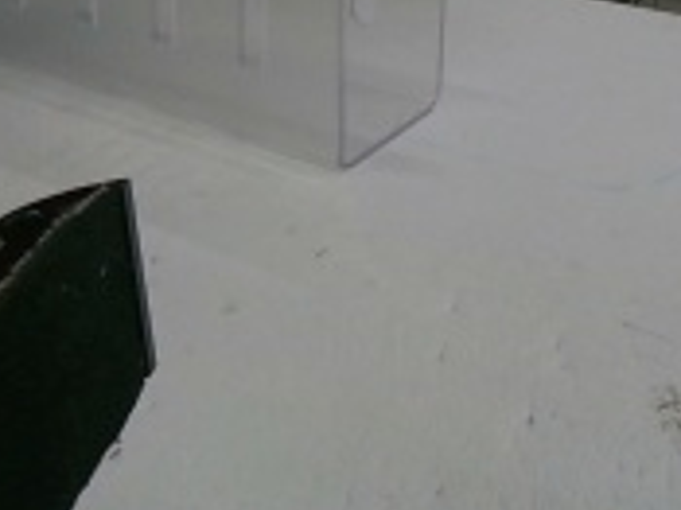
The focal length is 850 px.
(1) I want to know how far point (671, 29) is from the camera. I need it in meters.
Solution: Around 0.398 m.
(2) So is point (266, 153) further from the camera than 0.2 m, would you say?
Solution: Yes.
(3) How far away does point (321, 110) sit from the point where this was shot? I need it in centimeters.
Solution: Around 26.7 cm.
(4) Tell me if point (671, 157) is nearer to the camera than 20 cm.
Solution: No.
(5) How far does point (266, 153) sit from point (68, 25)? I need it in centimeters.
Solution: Roughly 9.6 cm.
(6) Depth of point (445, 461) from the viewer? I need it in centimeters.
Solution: Approximately 17.3 cm.
